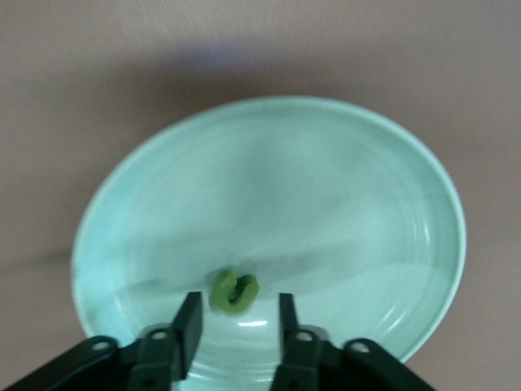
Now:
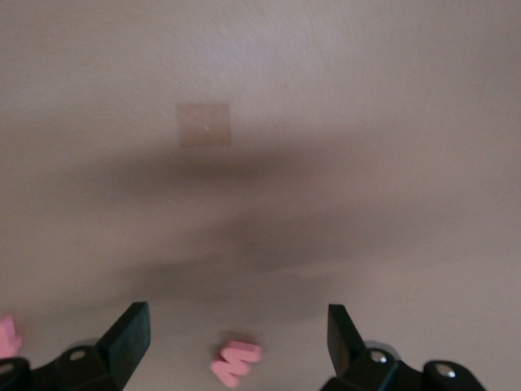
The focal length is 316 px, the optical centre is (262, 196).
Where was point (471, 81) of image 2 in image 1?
out of view
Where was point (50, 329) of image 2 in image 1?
out of view
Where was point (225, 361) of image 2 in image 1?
out of view
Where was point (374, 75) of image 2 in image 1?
out of view
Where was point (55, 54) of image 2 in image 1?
out of view
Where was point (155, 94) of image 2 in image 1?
out of view
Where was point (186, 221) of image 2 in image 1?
out of view
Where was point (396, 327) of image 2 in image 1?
out of view
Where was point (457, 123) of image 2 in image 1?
out of view
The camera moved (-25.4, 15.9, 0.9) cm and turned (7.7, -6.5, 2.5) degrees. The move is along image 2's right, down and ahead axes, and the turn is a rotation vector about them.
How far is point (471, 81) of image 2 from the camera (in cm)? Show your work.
Match in image 1: out of view, so can't triangulate
Depth by eye ≈ 17.3 cm
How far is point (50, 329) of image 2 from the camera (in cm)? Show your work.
Match in image 1: out of view, so can't triangulate
Depth by eye ≈ 21.4 cm
